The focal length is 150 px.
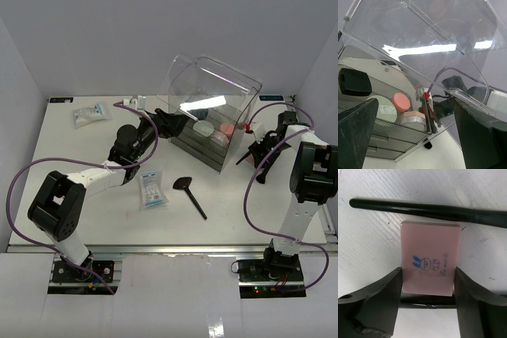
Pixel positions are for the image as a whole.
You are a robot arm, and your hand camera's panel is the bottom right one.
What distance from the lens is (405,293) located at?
0.543 feet

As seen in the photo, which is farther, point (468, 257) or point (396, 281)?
point (468, 257)

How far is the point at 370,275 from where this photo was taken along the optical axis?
0.162m

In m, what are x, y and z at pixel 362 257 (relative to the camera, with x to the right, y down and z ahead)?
(-0.061, 0.004, 0.153)

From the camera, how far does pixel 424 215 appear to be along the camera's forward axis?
125 mm

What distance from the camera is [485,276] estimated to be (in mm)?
147

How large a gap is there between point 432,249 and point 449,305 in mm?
69

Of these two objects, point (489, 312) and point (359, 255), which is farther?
point (359, 255)

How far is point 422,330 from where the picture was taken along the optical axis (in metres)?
0.191

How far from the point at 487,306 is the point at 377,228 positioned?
116 mm

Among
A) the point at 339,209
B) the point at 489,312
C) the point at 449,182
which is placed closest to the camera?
the point at 489,312

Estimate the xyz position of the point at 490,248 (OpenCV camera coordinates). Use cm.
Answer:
(6.6, -0.5, 13.4)

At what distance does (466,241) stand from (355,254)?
0.364ft

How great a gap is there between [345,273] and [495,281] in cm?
16.2

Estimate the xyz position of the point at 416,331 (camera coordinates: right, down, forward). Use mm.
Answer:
(-8, 103, 192)

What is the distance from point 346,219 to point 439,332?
171mm

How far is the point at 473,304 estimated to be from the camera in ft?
0.245

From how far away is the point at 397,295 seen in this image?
0.124 meters

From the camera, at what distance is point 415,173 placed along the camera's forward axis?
0.116m

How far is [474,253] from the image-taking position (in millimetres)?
138

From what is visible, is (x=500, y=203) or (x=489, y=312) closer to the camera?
(x=489, y=312)

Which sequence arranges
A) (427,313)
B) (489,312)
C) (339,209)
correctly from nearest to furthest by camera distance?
1. (489,312)
2. (339,209)
3. (427,313)
